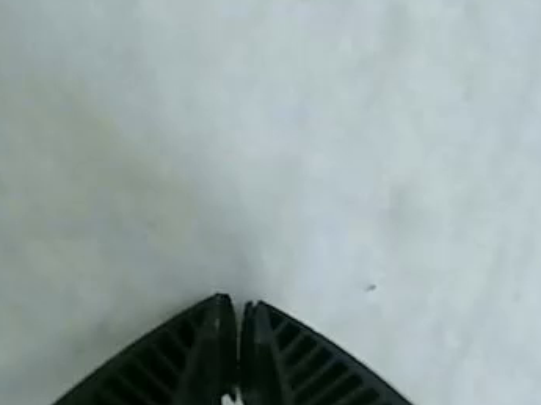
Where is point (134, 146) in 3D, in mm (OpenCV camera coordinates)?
(-24, -10, 127)

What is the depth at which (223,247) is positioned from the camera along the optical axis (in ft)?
0.432

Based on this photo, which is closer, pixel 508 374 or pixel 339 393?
pixel 339 393

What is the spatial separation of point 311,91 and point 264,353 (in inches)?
1.89

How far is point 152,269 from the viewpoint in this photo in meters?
0.130

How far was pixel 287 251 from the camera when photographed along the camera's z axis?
0.134 m

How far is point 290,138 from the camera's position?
0.428 feet

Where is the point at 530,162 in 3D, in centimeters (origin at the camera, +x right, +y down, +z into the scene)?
(5.1, -0.8, 13.8)

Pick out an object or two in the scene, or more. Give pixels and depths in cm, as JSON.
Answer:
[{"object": "table", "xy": [477, 102], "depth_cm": 13.4}]

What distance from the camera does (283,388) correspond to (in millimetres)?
106

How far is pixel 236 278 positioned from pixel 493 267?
5.2 cm

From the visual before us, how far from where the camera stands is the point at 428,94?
0.133 metres

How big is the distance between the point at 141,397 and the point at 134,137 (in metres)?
0.047

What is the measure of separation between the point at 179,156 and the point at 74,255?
0.026 m

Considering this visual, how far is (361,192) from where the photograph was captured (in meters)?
0.134

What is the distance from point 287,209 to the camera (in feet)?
0.434
